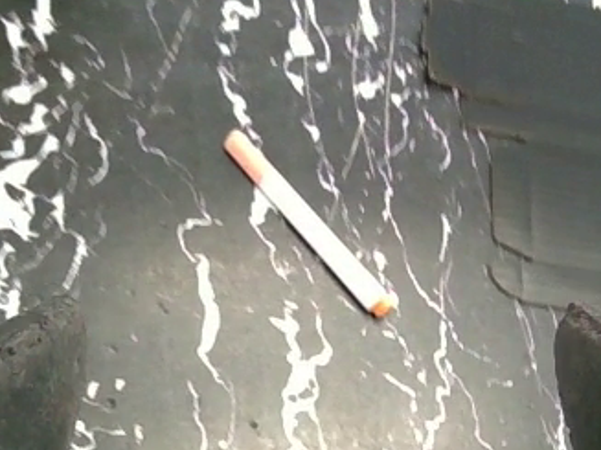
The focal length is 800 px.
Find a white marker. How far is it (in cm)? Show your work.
Position in the image: (375, 298)
Opposite edges: (227, 138), (389, 314)
Apparent span = √((389 - 227)² + (314 - 138)²) = 239 px
Actual span ≈ 12.6 cm
Distance from the camera = focal length · actual span / apparent span = 800 · 12.6 / 239 = 42.2 cm
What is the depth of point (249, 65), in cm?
45.5
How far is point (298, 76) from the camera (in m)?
0.46
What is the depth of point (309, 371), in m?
0.38
